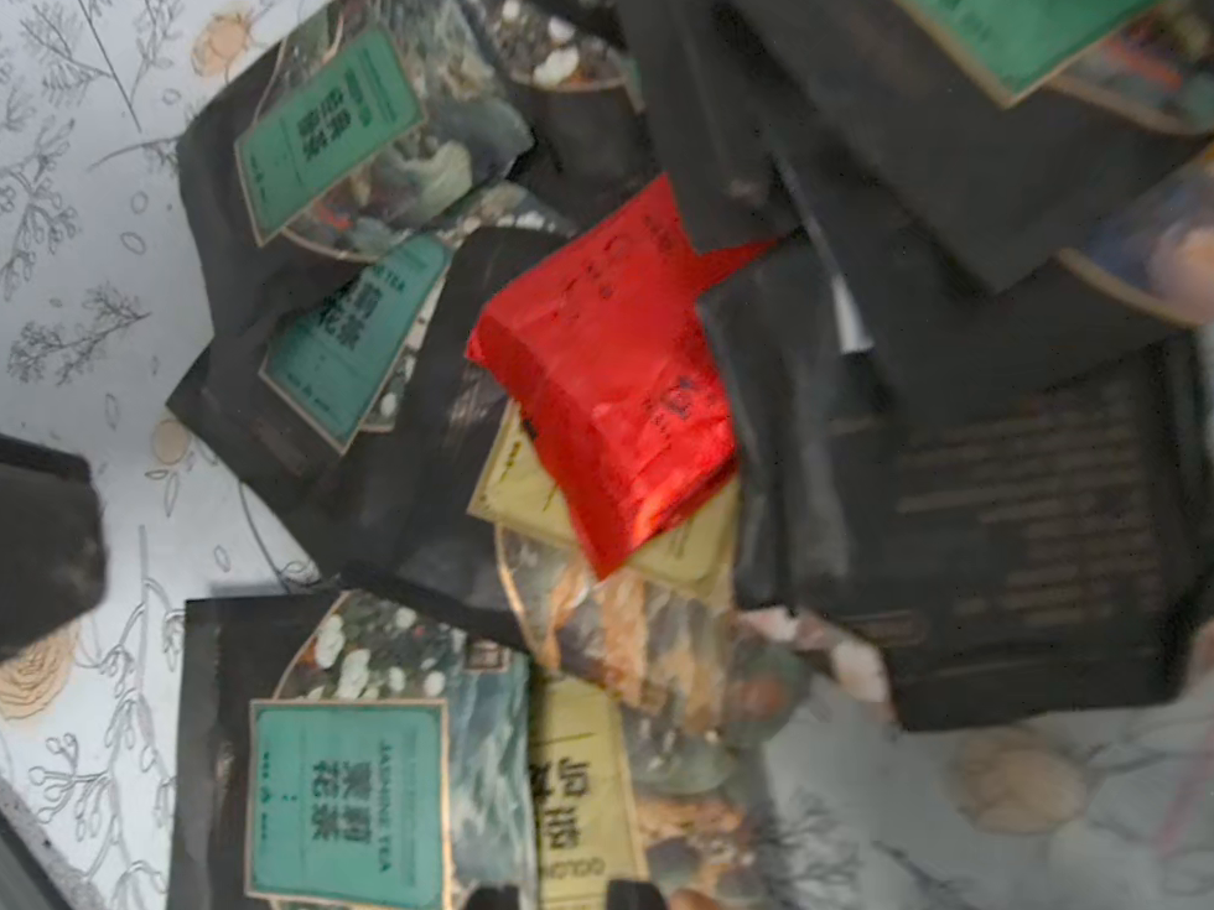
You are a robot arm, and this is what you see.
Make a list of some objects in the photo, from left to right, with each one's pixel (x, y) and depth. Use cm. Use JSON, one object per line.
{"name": "green tea packet", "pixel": [311, 410], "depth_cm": 19.6}
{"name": "black tea packet", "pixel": [389, 514], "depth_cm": 17.7}
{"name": "red foil packet", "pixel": [601, 347], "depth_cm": 15.0}

